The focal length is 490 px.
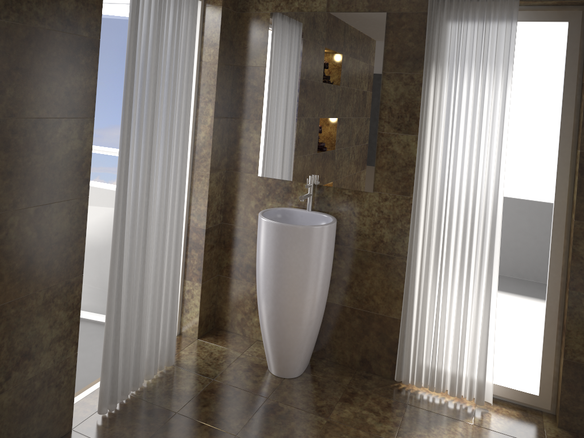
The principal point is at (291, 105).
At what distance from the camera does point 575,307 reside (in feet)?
8.24

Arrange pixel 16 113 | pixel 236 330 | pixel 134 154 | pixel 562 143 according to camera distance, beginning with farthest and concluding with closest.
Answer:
pixel 236 330
pixel 562 143
pixel 134 154
pixel 16 113

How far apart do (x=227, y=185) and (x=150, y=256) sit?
2.73 ft

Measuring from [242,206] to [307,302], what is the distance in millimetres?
823

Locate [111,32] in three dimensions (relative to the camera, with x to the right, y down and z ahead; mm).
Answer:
(-1221, -497, 3335)

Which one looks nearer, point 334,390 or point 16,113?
point 16,113

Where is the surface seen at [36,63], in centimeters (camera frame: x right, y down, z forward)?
(-101, -17, 194)

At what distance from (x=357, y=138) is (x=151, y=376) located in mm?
1738

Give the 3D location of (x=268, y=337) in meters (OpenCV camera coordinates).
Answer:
(-0.13, 1.31, 2.78)

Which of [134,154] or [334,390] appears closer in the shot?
[134,154]

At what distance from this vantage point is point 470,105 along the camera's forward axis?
273cm

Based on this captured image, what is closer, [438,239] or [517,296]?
[438,239]

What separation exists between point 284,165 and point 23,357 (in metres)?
1.69

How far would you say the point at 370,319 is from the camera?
9.61 ft

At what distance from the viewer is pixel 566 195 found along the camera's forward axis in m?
2.63

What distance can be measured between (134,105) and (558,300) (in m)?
2.44

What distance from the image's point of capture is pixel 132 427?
2.30m

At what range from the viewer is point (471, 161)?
2.69m

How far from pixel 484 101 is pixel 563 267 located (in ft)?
3.21

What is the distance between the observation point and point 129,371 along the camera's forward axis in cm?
247

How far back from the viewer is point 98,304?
3.34 metres

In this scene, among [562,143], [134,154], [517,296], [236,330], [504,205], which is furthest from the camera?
[504,205]

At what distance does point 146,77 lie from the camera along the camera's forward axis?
2463mm
